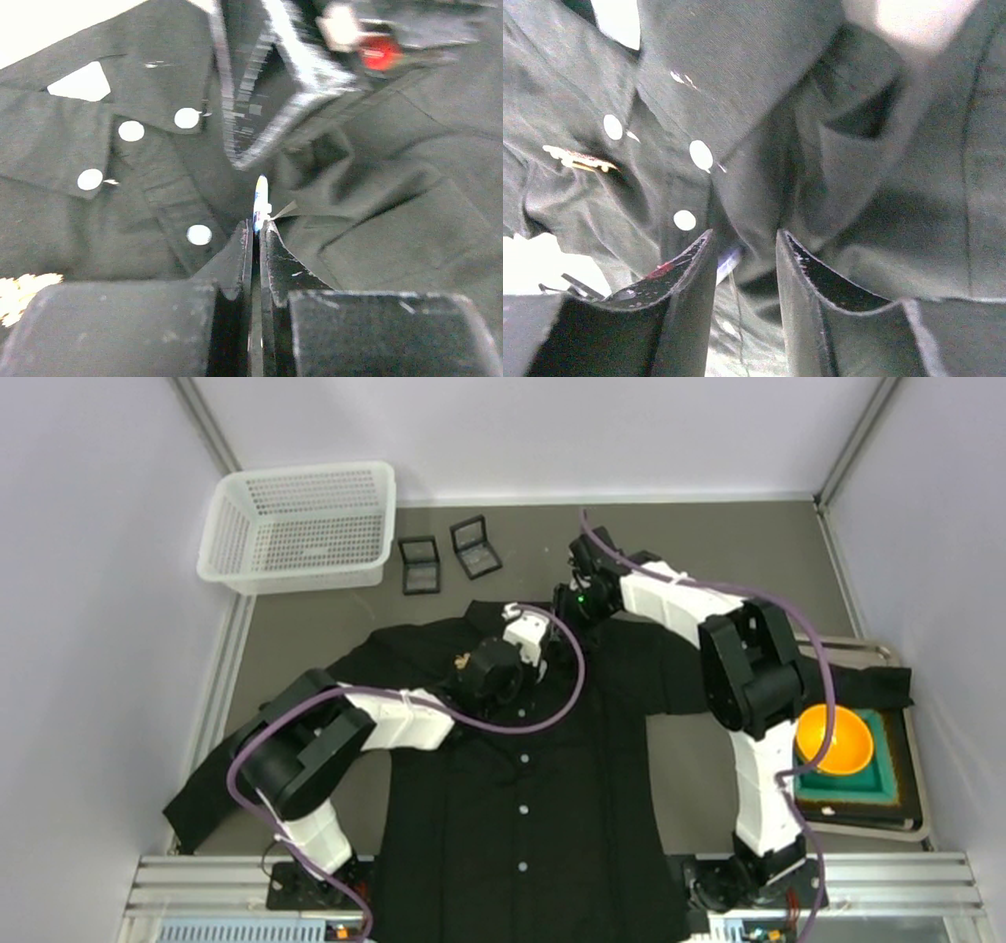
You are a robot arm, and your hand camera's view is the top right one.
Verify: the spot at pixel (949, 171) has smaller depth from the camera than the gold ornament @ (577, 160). Yep.
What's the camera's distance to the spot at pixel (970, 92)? 9.1 centimeters.
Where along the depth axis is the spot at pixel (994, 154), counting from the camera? 9.8 centimeters.
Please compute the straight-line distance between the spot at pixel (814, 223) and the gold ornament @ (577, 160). 16.6 centimeters.
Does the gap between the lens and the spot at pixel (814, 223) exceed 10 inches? Nope.
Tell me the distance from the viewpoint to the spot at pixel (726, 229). 18.0 centimeters.
